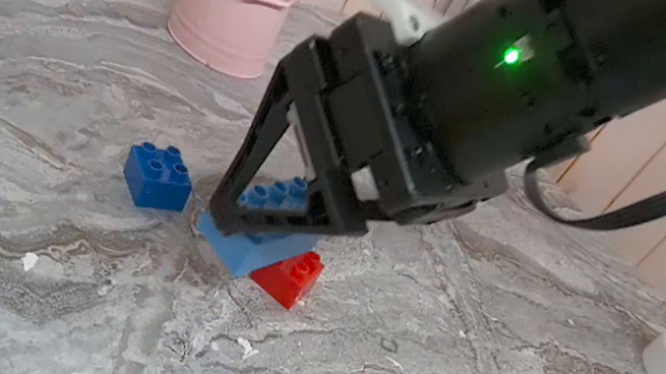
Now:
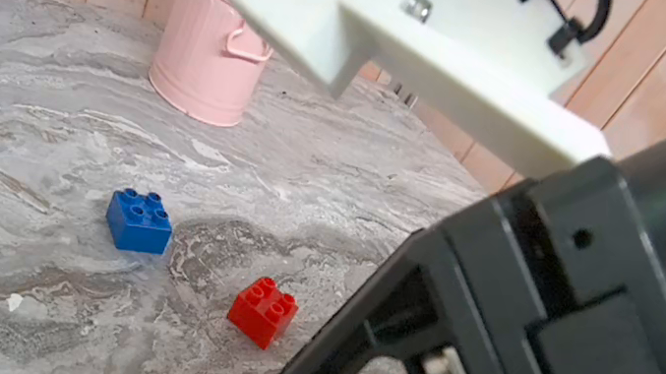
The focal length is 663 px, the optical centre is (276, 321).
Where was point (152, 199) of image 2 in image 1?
[172, 153]
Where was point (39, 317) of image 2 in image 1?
[55, 276]
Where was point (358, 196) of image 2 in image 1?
hidden
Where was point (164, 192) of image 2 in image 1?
[184, 146]
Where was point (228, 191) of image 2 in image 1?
hidden
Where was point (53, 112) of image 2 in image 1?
[68, 64]
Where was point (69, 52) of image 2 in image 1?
[84, 2]
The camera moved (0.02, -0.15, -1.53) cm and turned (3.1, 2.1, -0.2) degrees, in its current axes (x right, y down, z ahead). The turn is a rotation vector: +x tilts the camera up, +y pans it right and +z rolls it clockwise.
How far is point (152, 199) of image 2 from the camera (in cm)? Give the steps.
In image 1: (172, 153)
Lens distortion: small, but non-square pixels can throw off triangulation
Estimated depth ≈ 40.1 cm
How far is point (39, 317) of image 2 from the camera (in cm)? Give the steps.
In image 1: (55, 276)
Lens distortion: small
Without the rotation = (55, 276) rotated by (-3.1, -2.1, 0.2) degrees = (28, 311)
Disparity in x = 28 - 39 = -11 px
Pixels from centre = 28 - 276 = -248 px
Depth = (focal length × move right - pixels from centre × move ahead) / disparity = (663 × 0.02 - (-248) × (-1.53)) / (-11) = (13.26 - 379.44) / (-11) = -366.18 / (-11) = 33.3 cm
